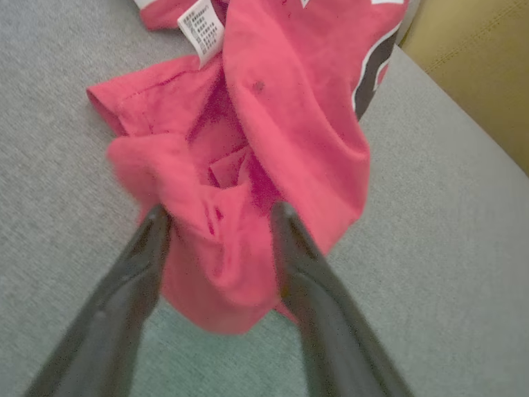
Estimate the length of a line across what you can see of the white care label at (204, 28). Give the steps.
True span ≈ 2.1 cm
Edge pixels: (187, 39), (219, 20)
Span in the image = √((219 - 187)² + (39 - 20)²) = 37 px
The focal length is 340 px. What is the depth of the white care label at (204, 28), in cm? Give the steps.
Depth = focal length × true span / span in the image = 340 × 2.1 / 37 = 19.3 cm
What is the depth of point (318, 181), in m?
0.153
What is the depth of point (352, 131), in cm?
15.3
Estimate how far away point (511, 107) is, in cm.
43.6
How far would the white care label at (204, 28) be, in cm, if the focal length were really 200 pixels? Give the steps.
Depth = focal length × true span / span in the image = 200 × 2.1 / 37 = 11.4 cm
